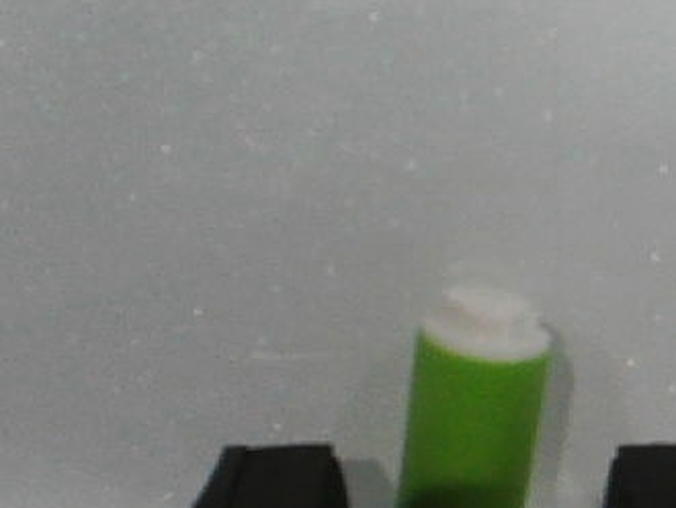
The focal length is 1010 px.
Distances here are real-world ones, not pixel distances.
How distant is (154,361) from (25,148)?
3.0cm

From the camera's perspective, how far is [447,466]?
111mm

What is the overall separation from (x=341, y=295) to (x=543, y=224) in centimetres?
2.7

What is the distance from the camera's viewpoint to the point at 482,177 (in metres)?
0.121

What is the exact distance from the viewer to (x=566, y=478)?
0.126 m

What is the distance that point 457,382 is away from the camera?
108mm

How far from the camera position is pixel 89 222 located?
0.418ft

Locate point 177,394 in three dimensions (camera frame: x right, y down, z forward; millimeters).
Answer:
(-20, 18, 130)

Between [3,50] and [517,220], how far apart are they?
64mm

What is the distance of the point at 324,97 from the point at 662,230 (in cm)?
4.4

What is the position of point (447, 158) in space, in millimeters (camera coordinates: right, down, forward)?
(13, -11, 121)

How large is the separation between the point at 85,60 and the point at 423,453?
0.061 meters

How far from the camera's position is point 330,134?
12.2cm

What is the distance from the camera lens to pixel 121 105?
0.124 metres

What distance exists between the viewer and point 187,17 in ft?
0.399

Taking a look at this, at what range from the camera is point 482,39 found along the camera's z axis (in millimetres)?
118

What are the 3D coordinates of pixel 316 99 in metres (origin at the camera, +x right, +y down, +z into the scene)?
(-0.002, -0.018, 0.121)

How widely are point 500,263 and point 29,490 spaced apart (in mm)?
67
